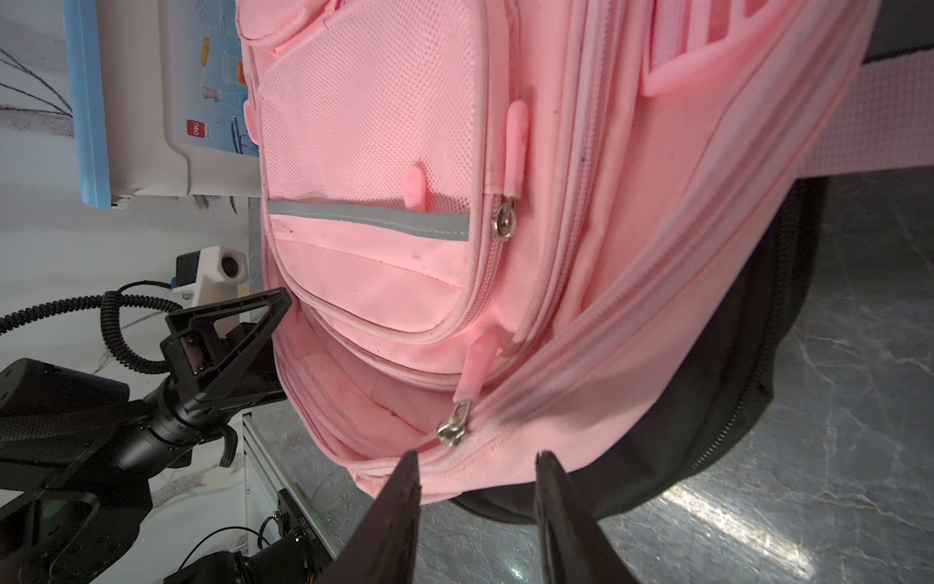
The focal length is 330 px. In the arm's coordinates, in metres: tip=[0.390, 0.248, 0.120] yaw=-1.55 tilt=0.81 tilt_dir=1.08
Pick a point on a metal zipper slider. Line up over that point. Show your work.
Metal zipper slider: pixel (451, 429)
Spot straight below the gripper: (517, 441)
Gap right in the image ~ -0.019 m
Gap up in the image ~ 0.002 m
Image right, in the arm's axes = (cos(yaw), sin(yaw)) = (cos(-1.55), sin(-1.55)) = (0.021, -1.000)
Image up, in the arm's axes = (-sin(yaw), cos(yaw)) = (1.000, 0.021)
Move = gap right * image right + gap up * image up = -0.019 * (0.021, -1.000) + 0.002 * (1.000, 0.021) = (0.002, 0.019) m
Target = tip + move = (0.390, 0.248) + (0.002, 0.019) = (0.392, 0.267) m
Length of the move = sqrt(0.002**2 + 0.019**2) = 0.019 m
Lined up before moving (within 0.02 m)? 0.019 < 0.02, so yes
